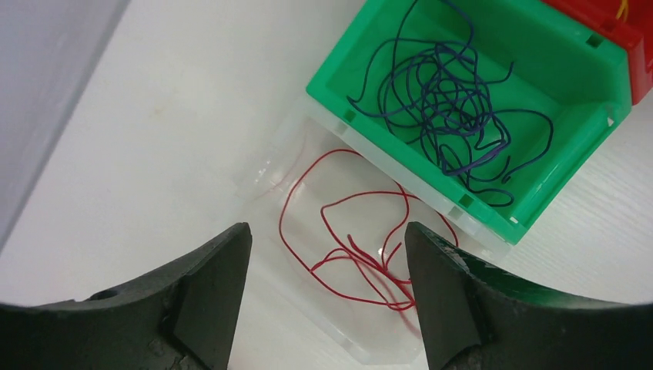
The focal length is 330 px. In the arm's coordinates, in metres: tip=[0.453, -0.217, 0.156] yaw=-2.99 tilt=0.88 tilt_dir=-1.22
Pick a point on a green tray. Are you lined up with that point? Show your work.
Green tray: pixel (567, 82)
Where the gripper would land, going straight down: (368, 202)
Gap right in the image ≈ 0.139 m
Gap up in the image ≈ 0.084 m
Image right, in the arm's axes = (cos(yaw), sin(yaw)) = (cos(-2.99), sin(-2.99)) = (-0.989, -0.151)
Image up, in the arm's axes = (-sin(yaw), cos(yaw)) = (0.151, -0.989)
Move = gap right × image right + gap up × image up = 0.139 × (-0.989, -0.151) + 0.084 × (0.151, -0.989) = (-0.125, -0.104) m
Goal = tip + move = (0.453, -0.217) + (-0.125, -0.104) = (0.328, -0.321) m
Distance to move = √((-0.125)² + (-0.104)²) = 0.163 m
Lined up (within 0.02 m)? 0.163 ≥ 0.02, so no
